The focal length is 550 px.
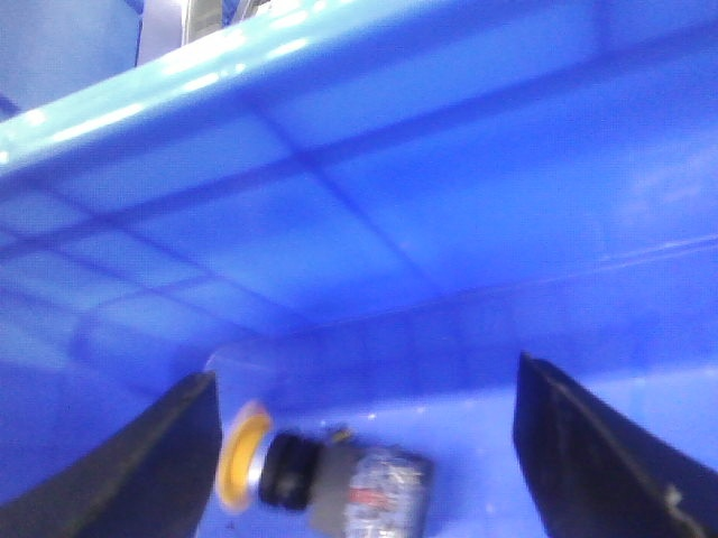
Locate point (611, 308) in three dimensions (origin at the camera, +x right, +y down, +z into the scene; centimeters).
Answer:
(10.1, 2.1, 22.0)

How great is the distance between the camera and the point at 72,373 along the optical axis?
21.4 cm

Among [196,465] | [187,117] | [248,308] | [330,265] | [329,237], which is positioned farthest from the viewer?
[248,308]

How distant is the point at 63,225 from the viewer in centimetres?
16.5

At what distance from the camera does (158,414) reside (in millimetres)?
93

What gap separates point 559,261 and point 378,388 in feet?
0.31

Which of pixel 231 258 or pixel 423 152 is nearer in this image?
pixel 423 152

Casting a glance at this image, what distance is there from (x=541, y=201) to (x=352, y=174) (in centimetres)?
6.4

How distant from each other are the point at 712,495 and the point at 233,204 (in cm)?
13.1

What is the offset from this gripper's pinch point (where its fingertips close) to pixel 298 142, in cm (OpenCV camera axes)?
(-1.7, -6.0, 2.2)

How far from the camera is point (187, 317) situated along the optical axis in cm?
24.2

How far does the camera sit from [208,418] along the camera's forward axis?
108 millimetres

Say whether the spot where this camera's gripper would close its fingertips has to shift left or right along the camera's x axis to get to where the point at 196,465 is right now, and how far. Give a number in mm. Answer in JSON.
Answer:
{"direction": "left", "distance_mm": 32}

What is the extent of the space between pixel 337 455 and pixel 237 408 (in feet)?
0.24

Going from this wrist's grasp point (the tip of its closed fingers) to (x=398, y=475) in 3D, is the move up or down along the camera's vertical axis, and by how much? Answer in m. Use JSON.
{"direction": "down", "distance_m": 0.049}

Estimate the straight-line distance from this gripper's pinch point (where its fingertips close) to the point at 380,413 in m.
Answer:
0.13

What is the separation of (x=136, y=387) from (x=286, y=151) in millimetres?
152

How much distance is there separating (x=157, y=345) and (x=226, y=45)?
168mm

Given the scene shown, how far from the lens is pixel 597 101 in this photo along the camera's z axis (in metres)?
0.13

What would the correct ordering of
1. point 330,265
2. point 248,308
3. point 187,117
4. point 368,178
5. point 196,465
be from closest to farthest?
point 196,465 < point 187,117 < point 368,178 < point 330,265 < point 248,308

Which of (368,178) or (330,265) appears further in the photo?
(330,265)

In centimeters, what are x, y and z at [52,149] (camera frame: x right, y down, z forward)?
(-7.4, -2.6, 13.5)

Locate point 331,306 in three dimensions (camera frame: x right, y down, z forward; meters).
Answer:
(-0.011, 0.022, 0.243)

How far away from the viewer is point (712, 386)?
0.653ft

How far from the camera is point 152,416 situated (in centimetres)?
9.3

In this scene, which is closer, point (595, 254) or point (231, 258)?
point (231, 258)

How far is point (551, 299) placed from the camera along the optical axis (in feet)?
0.75
